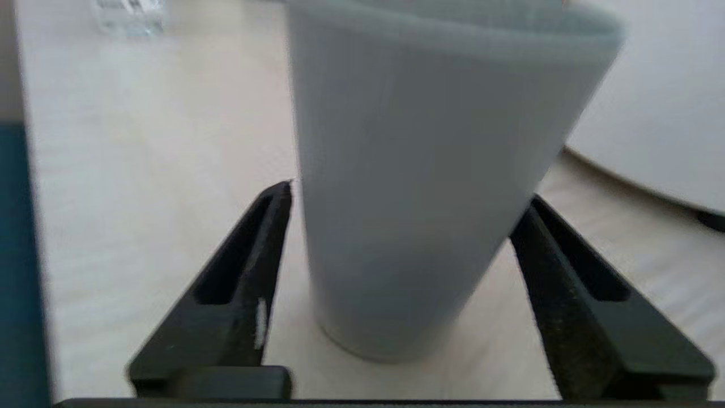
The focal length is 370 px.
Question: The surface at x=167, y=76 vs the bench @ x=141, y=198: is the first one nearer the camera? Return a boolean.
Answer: false

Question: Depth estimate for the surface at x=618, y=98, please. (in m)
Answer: 0.23

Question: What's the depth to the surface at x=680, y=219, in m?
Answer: 0.23

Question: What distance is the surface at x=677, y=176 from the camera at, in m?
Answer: 0.22

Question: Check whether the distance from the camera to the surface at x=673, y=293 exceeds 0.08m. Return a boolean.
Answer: true

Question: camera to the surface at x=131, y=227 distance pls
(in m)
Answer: 0.18

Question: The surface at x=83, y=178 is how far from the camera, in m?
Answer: 0.21

